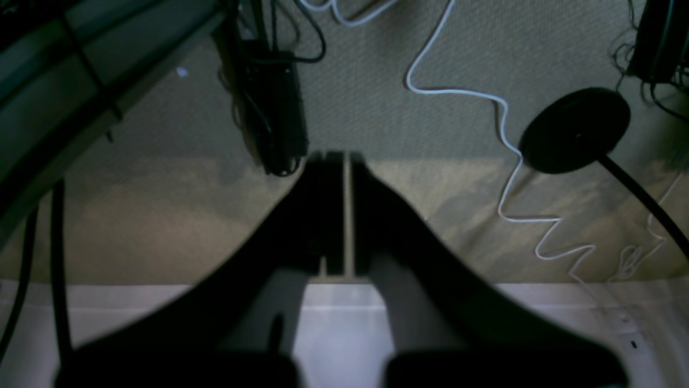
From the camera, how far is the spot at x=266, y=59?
approx. 492 mm
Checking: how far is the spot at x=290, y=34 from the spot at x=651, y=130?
approx. 829 mm
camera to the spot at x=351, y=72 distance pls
approx. 553 mm
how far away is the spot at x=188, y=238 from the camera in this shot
approx. 886 mm
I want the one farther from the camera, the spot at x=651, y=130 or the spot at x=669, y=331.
the spot at x=669, y=331
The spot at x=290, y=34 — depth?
approx. 504 mm
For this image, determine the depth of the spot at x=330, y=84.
approx. 568 mm
